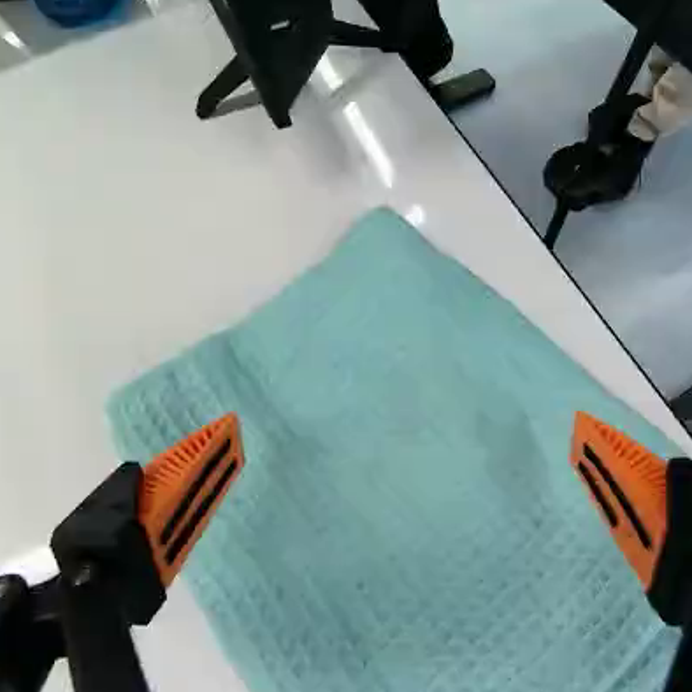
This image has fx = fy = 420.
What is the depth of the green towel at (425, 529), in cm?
19.2
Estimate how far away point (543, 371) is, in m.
0.220
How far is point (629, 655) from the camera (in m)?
0.172
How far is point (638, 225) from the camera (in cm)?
115.4
